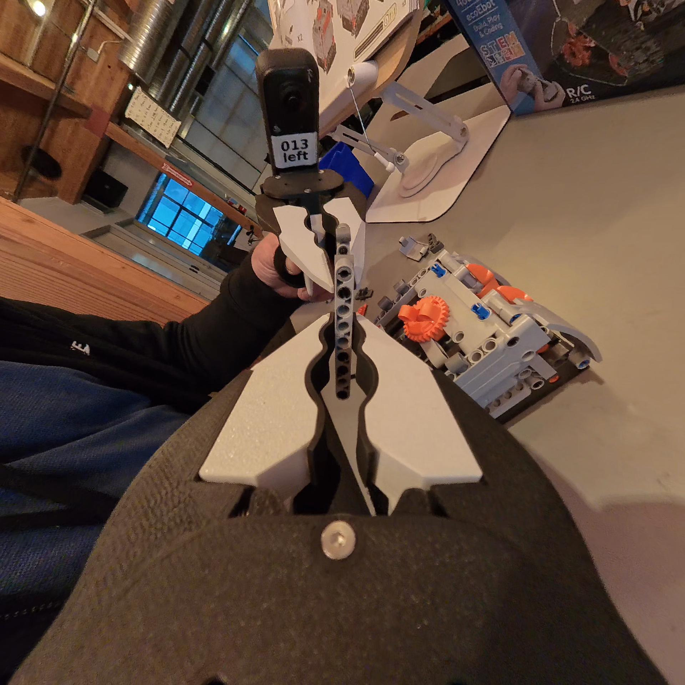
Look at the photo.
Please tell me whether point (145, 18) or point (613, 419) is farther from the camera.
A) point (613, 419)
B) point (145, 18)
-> B)
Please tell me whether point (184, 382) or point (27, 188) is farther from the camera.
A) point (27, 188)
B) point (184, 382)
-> A)
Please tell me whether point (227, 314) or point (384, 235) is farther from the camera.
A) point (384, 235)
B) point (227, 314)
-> A)
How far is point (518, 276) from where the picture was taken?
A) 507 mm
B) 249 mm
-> B)
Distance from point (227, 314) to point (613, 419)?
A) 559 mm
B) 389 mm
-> B)
